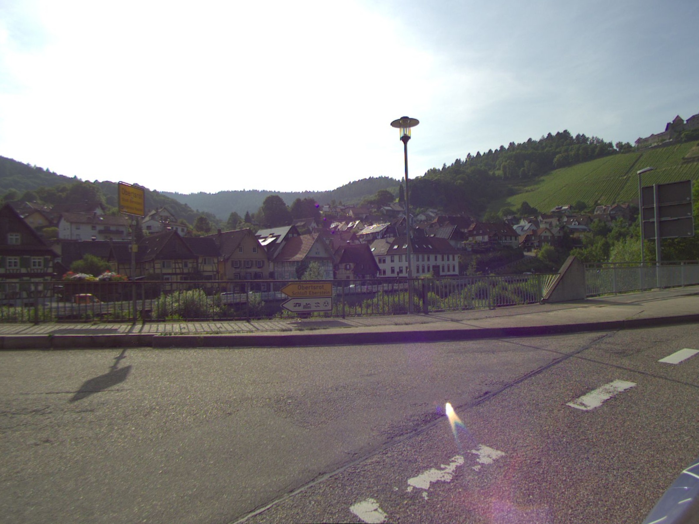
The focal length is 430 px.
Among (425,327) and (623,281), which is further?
(623,281)

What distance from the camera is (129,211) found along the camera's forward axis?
948cm

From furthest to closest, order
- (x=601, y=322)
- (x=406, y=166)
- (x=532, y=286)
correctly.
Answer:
(x=532, y=286), (x=406, y=166), (x=601, y=322)

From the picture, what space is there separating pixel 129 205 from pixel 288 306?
4075 millimetres

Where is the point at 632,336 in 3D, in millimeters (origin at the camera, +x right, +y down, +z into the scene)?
(5406, 1362, 8306)

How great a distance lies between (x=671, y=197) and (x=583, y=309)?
12495 mm

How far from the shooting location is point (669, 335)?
8.28m

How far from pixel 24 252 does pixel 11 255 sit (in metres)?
1.30

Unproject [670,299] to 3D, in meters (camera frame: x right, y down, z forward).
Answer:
(9.93, 1.10, 13.44)

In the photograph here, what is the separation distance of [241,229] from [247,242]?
2.82 meters

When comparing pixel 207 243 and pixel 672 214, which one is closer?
pixel 672 214

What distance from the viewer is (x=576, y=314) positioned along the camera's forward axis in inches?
402

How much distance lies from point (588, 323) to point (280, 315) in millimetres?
6726

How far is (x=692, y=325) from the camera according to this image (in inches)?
373

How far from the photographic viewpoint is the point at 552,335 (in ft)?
28.0

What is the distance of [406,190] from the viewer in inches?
448

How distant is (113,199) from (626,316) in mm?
11492

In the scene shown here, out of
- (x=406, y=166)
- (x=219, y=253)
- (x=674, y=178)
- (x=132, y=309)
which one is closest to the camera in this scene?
(x=406, y=166)

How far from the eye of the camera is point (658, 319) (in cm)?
988

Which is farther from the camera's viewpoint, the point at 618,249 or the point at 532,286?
the point at 618,249

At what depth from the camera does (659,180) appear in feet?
63.0

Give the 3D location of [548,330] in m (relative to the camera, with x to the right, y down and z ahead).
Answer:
(4.10, 1.37, 8.99)

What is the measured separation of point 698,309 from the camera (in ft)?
35.3
